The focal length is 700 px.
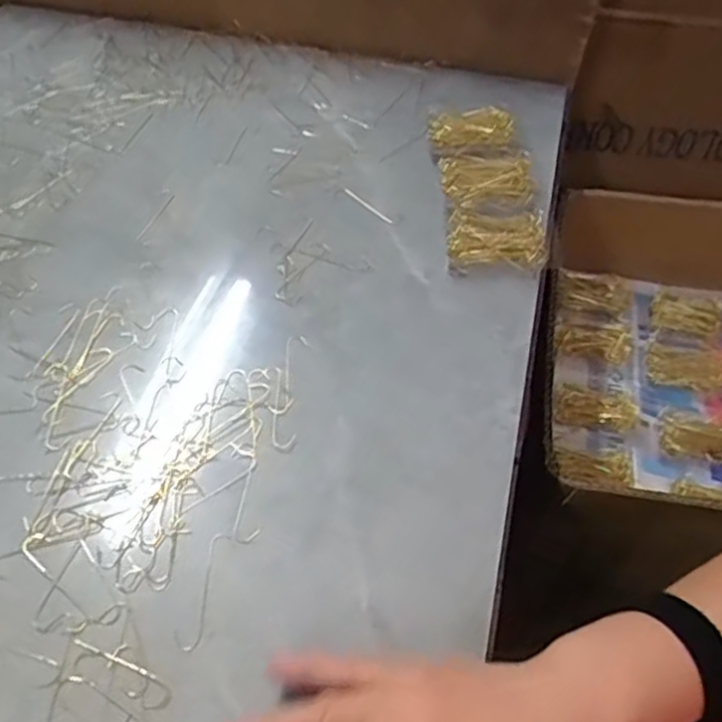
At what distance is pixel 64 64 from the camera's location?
2.279 feet

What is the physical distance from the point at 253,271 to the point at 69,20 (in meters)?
0.450

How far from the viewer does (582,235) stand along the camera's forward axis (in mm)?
741

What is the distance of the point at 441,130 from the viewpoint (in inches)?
24.04

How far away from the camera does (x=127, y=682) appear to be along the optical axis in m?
0.347

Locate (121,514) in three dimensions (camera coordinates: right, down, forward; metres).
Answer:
(-0.137, 0.088, 0.402)

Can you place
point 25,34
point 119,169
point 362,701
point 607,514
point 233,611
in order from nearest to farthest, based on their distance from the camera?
point 362,701 → point 233,611 → point 607,514 → point 119,169 → point 25,34

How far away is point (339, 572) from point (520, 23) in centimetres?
49.7

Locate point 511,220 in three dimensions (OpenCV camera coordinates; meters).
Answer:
(0.115, -0.108, 0.535)

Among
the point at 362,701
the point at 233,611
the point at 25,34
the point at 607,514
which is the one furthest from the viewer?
the point at 25,34

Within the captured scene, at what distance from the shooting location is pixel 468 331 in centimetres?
49.0

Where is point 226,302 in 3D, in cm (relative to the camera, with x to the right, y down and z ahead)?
(-9.7, -4.2, 50.1)

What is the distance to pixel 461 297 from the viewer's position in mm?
509

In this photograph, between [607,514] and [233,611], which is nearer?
[233,611]

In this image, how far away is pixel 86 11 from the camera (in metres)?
0.792

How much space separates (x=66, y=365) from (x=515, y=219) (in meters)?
0.341

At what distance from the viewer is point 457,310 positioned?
0.502 meters

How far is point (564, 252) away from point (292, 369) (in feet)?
1.389

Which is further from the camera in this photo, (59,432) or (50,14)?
(50,14)

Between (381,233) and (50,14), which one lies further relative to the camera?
(50,14)

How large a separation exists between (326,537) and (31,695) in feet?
0.541

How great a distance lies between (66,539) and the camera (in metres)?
0.392

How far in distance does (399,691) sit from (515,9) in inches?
21.38
